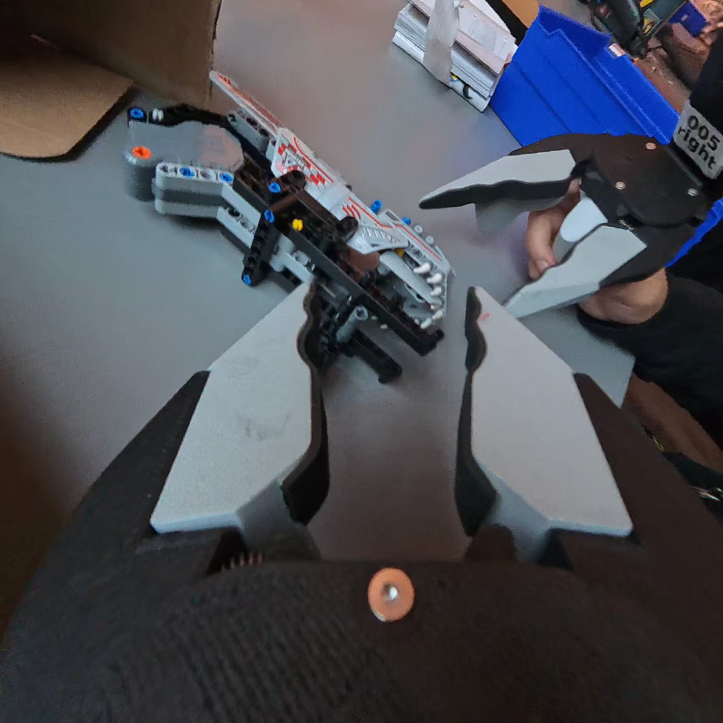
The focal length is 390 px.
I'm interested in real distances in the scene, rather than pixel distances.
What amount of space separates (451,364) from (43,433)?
0.196 meters

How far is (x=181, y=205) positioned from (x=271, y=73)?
182mm

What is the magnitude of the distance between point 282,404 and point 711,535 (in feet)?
0.256

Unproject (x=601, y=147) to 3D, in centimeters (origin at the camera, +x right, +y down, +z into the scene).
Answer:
(15.3, -13.6, 22.2)

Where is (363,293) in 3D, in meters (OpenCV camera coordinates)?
(0.002, -0.032, 0.176)

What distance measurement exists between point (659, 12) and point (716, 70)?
799mm

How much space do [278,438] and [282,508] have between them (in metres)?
0.013

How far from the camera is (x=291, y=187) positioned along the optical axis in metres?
0.175

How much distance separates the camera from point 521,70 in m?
0.392

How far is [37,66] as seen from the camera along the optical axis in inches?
7.89

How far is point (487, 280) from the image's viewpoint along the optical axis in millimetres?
298

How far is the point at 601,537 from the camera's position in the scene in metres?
0.060

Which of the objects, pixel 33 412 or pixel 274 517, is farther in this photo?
pixel 33 412

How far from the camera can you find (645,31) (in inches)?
25.55

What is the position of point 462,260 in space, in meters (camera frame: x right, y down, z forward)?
(0.081, -0.081, 0.295)

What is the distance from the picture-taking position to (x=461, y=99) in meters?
0.412

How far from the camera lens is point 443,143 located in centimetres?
35.3

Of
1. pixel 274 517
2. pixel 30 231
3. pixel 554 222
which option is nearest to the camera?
pixel 274 517

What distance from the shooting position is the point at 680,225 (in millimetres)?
205

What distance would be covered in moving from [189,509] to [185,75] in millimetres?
250

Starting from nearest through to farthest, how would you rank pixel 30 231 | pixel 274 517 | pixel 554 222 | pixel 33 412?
1. pixel 274 517
2. pixel 33 412
3. pixel 30 231
4. pixel 554 222

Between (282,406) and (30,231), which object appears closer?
(282,406)

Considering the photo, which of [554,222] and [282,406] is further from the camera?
[554,222]
